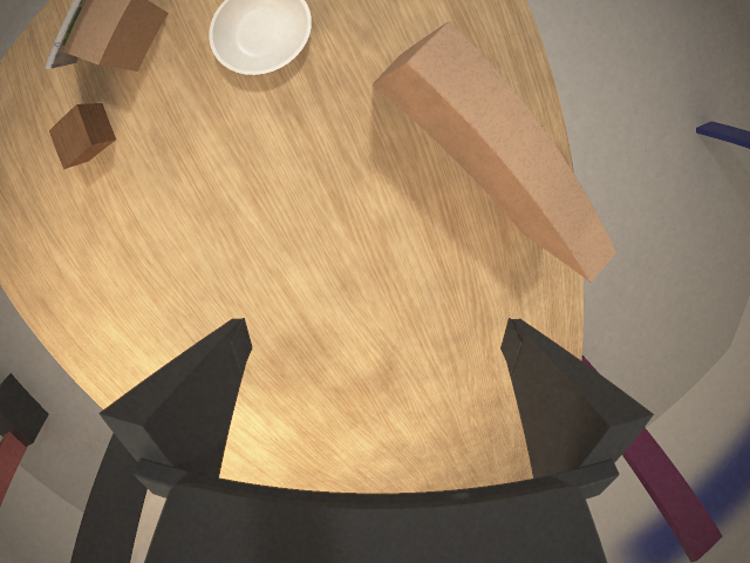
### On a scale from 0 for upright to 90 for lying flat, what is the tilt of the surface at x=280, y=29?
90 deg.

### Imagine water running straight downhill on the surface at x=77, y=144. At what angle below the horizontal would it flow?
1 deg.

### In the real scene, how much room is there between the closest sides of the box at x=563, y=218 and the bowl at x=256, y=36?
2.5in.

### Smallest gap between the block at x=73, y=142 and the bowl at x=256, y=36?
4.9in.

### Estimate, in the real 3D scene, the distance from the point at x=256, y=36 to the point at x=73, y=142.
7.1in.

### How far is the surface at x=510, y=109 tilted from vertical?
90 deg.

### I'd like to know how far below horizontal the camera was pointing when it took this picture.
60 deg.

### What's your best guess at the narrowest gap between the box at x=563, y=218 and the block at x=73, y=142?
9.6in.

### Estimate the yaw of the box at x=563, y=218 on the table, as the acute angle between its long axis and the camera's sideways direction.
41 deg.

